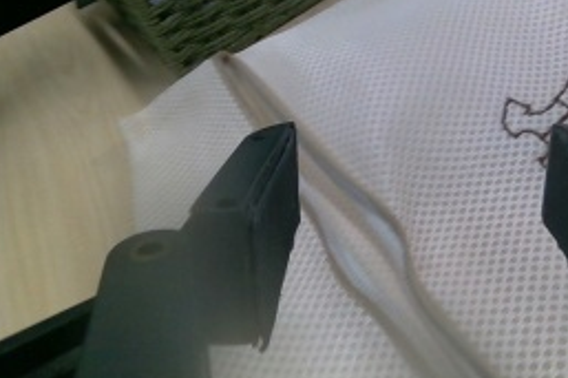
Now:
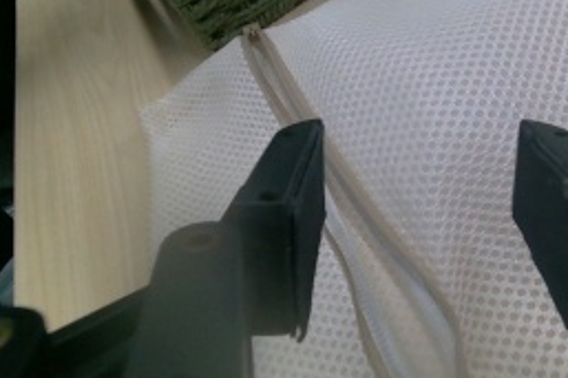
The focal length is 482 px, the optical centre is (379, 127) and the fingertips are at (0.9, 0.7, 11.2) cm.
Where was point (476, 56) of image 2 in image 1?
[410, 57]
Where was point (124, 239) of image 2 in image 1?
[107, 232]
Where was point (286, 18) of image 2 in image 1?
[251, 45]
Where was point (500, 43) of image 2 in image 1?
[427, 46]
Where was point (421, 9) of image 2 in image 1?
[364, 27]
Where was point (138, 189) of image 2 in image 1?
[118, 191]
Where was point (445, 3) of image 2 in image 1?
[383, 22]
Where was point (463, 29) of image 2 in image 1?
[399, 40]
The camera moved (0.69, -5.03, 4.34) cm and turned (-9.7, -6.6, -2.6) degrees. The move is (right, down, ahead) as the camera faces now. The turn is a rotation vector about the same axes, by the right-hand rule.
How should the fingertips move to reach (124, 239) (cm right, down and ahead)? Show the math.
Same point in image 1: (107, 232)
Lens distortion: small
Without the rotation = (107, 232) rotated by (9.7, 6.6, 2.6) degrees = (178, 135)
Disparity in y = 135 - 239 = -104 px
Pixels from centre = 135 - 127 = 8 px
Depth = (focal length * move down - pixels from centre * move ahead) / disparity = (482 * (-5.03) - 8 * 4.34) / (-104) = (-2424.46 - 34.72) / (-104) = -2459.18 / (-104) = 23.6 cm
Right of the camera = (x - centre x) * depth / focal length = (124 - 379) * 23.6 / 482 = -12.5 cm
Down from the camera = (y - centre y) * depth / focal length = (239 - 127) * 23.6 / 482 = 5.5 cm
From the fingertips = (right, down, depth) - fingertips = (-12.5, 5.5, 23.6) - (0.9, 0.7, 11.2) = (-13.4, 4.8, 12.4) cm
If I closed now, would that point be between the fingertips? no
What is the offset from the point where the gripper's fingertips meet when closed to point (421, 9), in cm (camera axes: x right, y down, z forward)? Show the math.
Same point in image 1: (364, 27)
Lens distortion: small
Without the rotation = (364, 27) rotated by (9.7, 6.6, 2.6) degrees = (427, -62)
Disparity in y = -62 - 9 = -71 px
Pixels from centre = -62 - 127 = -189 px
Depth = (focal length * move down - pixels from centre * move ahead) / disparity = (482 * (-5.03) - (-189) * 4.34) / (-71) = (-2424.46 - (-820.26)) / (-71) = -1604.2 / (-71) = 22.6 cm
Right of the camera = (x - centre x) * depth / focal length = (421 - 379) * 22.6 / 482 = 2.0 cm
Down from the camera = (y - centre y) * depth / focal length = (9 - 127) * 22.6 / 482 = -5.5 cm
From the fingertips = (right, down, depth) - fingertips = (2.0, -5.5, 22.6) - (0.9, 0.7, 11.2) = (1.1, -6.2, 11.4) cm
If I closed now, would that point be between the fingertips? no
